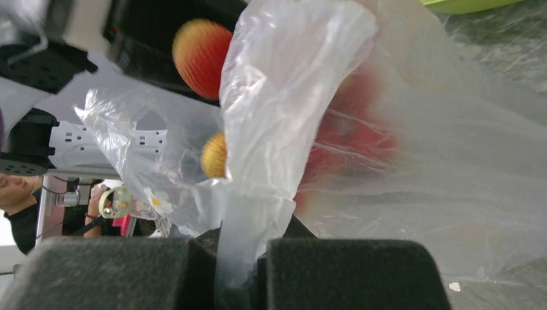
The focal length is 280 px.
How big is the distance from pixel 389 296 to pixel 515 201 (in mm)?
279

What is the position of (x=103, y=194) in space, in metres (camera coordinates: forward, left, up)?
(0.872, 0.550, -0.129)

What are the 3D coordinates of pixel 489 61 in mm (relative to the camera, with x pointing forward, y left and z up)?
(276, -211, 92)

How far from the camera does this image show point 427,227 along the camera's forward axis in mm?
260

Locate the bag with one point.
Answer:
[248,239]

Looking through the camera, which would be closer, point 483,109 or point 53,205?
point 483,109

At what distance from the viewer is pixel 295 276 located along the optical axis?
3.0cm

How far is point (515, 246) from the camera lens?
0.788 ft

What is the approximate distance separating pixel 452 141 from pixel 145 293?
0.271m

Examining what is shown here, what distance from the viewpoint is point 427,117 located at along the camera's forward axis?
0.244 meters

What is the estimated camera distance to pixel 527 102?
24.2 centimetres

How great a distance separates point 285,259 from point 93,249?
0.074 feet

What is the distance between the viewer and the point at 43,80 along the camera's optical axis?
25.9 cm

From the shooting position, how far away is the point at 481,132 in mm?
236

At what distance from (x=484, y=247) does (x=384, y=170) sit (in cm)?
11.6

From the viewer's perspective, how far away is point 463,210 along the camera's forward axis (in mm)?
248

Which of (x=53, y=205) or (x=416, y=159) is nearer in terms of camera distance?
(x=416, y=159)

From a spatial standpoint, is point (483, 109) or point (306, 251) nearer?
point (306, 251)
